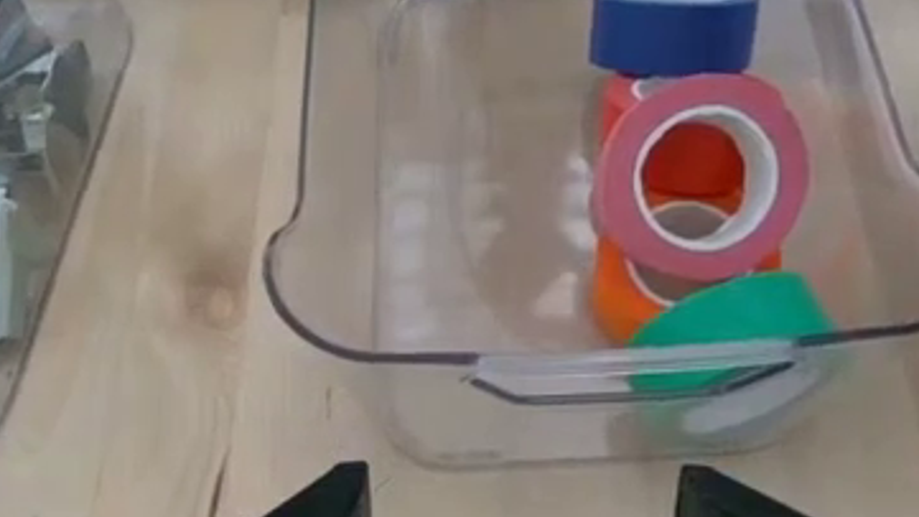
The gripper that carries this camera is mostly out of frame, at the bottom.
What two moves in the plane normal to the approach direction would put the TCP in line with the plain pink roll at (729, 100)? A rough figure will do.

Right by 0.07m and up by 0.04m.

Along the approach vector, what's the offset from the TCP to the plain pink roll at (729, 100)? A rough figure will do.

0.16m.

